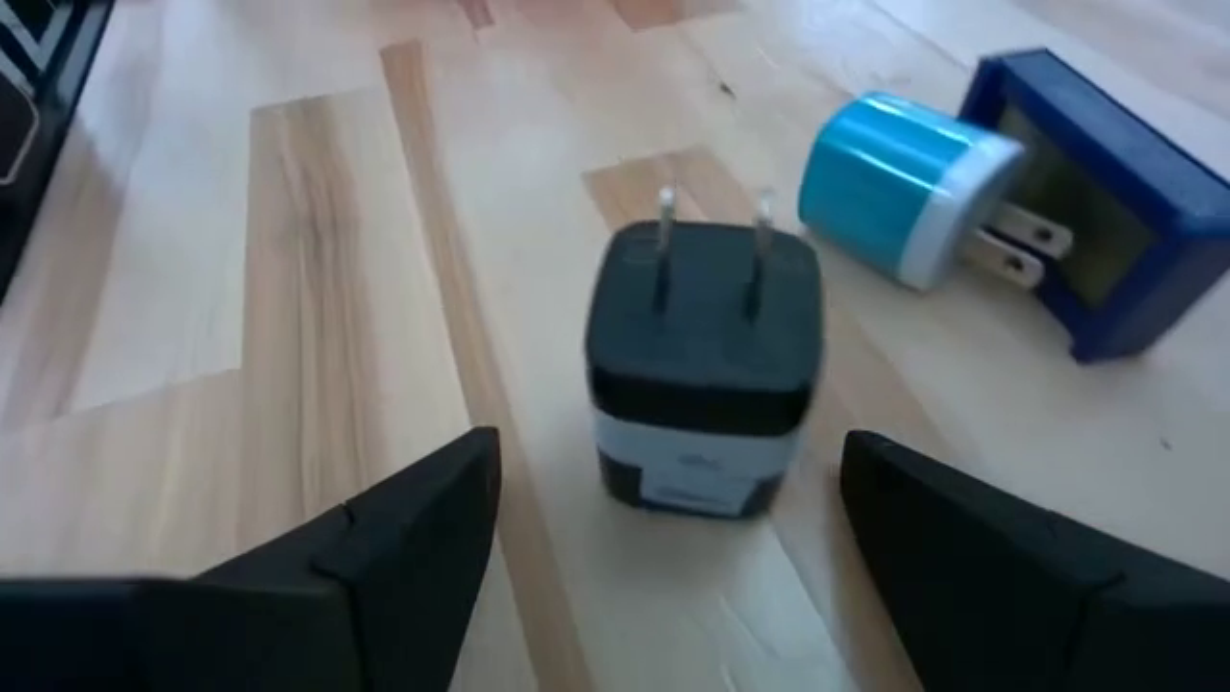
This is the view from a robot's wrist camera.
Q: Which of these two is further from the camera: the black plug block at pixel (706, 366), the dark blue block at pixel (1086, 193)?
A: the dark blue block
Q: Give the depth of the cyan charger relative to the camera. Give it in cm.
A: about 11.9 cm
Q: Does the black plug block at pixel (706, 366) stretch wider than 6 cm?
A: nope
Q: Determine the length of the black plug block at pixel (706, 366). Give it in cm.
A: about 4.5 cm
